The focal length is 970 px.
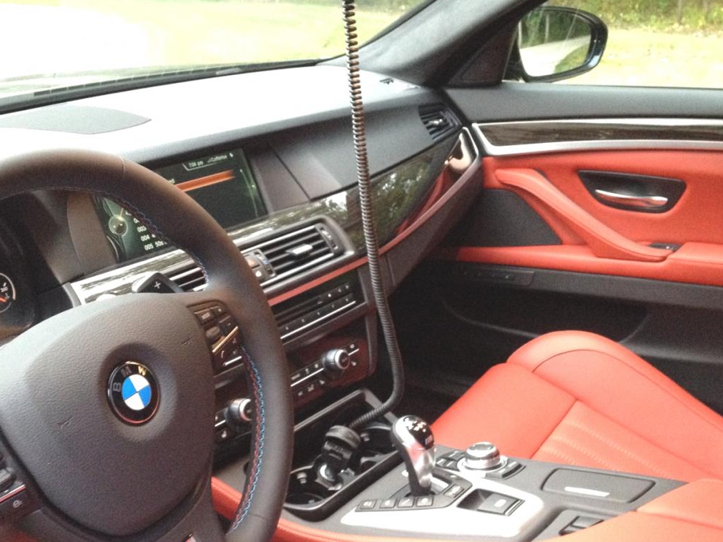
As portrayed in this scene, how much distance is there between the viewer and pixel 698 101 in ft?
8.01

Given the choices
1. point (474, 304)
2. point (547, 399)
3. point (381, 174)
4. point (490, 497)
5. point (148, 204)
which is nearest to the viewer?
point (148, 204)

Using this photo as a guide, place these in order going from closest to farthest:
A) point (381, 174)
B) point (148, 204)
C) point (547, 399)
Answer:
1. point (148, 204)
2. point (547, 399)
3. point (381, 174)

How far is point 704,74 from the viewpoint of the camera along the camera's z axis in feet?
8.02

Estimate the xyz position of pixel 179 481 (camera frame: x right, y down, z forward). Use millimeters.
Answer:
(-193, 223, 1022)

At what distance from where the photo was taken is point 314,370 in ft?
6.46

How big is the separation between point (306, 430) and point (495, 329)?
973 millimetres

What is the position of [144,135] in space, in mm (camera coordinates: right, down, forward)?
(-408, -254, 1834)

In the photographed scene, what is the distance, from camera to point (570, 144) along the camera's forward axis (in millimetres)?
2605

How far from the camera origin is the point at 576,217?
8.59 feet

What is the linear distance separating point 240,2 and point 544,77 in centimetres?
91

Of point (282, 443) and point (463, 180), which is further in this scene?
point (463, 180)

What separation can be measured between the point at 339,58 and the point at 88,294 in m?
1.45

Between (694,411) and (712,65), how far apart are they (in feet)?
3.17

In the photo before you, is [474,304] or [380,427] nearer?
[380,427]

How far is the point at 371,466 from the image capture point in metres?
1.83

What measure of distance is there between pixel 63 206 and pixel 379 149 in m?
1.00

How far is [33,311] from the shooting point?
151 cm

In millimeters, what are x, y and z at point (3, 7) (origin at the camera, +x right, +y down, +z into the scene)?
(-659, -485, 1806)

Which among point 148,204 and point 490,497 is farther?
point 490,497

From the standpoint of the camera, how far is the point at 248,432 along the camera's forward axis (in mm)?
1745

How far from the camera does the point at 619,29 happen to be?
97.3 inches

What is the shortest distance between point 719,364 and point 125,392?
6.14ft
